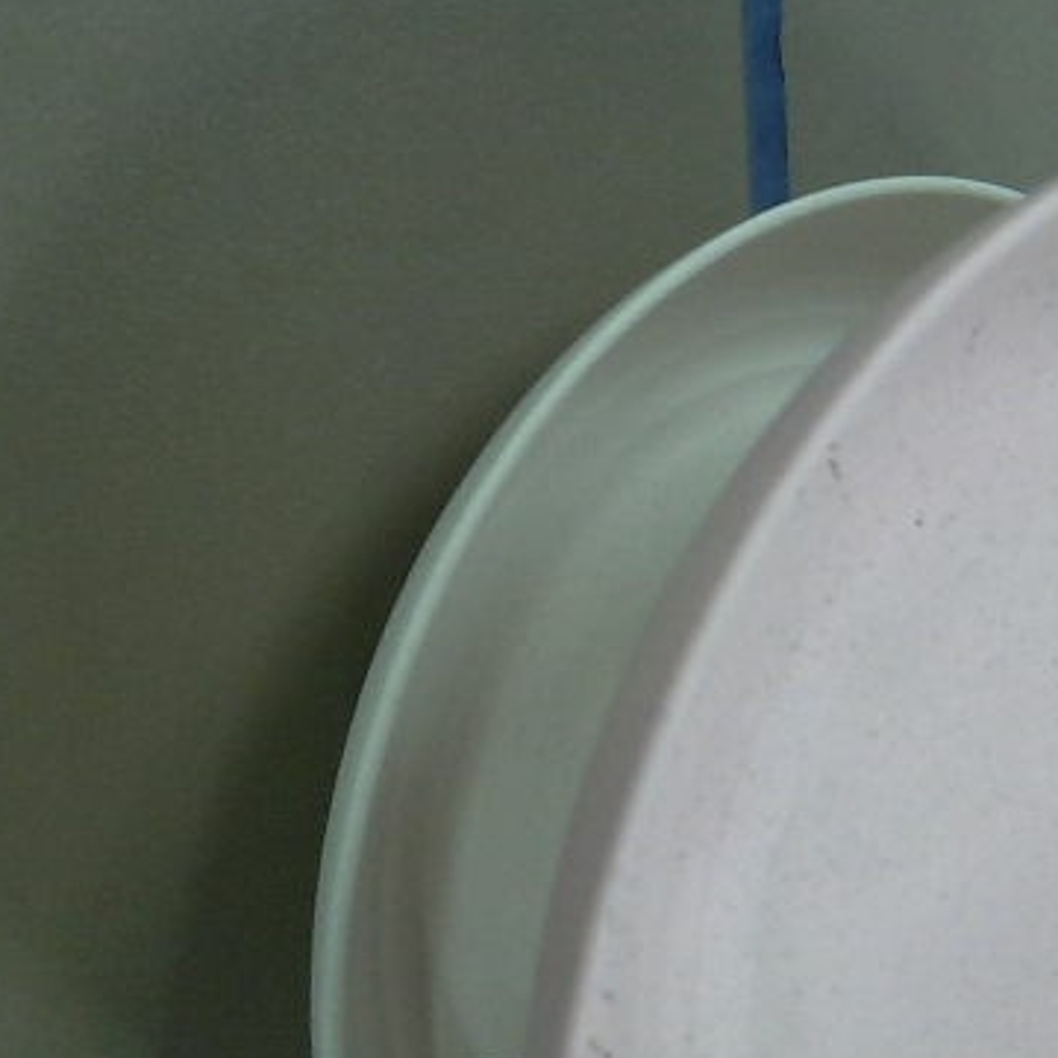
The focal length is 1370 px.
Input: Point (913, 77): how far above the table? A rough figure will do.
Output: 0 in
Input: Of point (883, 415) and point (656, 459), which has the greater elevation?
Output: point (883, 415)
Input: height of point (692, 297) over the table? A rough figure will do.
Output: 1 in
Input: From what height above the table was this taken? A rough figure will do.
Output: 7 in
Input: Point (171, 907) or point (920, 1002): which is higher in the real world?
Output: point (920, 1002)
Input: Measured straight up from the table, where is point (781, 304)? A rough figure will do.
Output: 1 in
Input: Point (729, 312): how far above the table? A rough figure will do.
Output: 1 in
